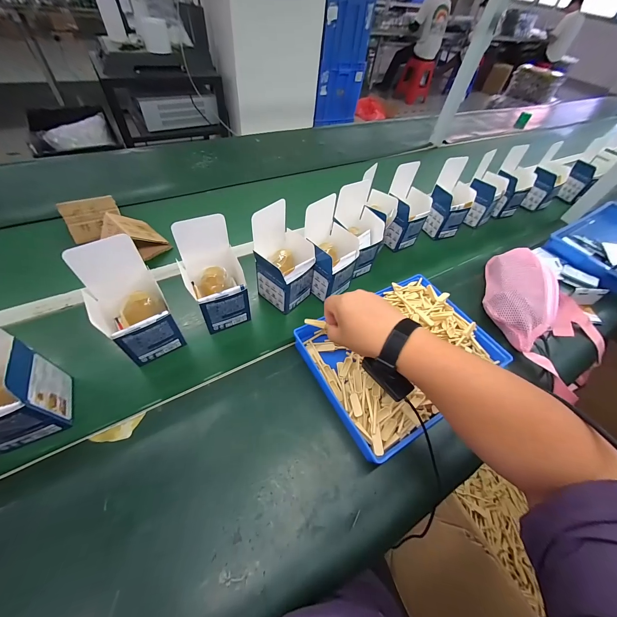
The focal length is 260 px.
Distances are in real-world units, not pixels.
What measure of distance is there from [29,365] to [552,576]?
0.572 metres

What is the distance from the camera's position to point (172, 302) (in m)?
0.545

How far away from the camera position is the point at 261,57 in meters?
1.760

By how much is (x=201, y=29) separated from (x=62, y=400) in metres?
2.312

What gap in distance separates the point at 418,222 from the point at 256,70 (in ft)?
6.358

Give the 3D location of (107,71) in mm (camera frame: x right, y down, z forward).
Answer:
(-1229, -1452, 1611)

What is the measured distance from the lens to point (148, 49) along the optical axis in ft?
5.309

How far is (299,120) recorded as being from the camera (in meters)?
2.129

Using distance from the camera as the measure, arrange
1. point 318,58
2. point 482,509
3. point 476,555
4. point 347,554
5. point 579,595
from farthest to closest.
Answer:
1. point 318,58
2. point 482,509
3. point 476,555
4. point 347,554
5. point 579,595

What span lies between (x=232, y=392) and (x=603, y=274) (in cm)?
89.7

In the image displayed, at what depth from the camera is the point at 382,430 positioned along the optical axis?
38.0 centimetres

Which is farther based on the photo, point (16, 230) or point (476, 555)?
point (16, 230)

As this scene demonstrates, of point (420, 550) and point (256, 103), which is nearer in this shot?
point (420, 550)

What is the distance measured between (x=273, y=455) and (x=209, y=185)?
774 millimetres

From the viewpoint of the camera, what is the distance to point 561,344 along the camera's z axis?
21.68 inches

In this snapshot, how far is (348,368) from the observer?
17.28 inches

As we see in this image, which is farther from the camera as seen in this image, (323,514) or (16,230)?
(16,230)

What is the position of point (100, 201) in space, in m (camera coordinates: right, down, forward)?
(-0.465, -0.240, 0.587)

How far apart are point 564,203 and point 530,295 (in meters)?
0.676

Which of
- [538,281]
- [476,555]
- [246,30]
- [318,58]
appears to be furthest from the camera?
[318,58]

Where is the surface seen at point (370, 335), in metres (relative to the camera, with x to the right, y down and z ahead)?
(0.079, 0.034, 0.335)

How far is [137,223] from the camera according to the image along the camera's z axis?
58.5cm

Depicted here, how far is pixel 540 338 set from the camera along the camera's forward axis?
508 mm
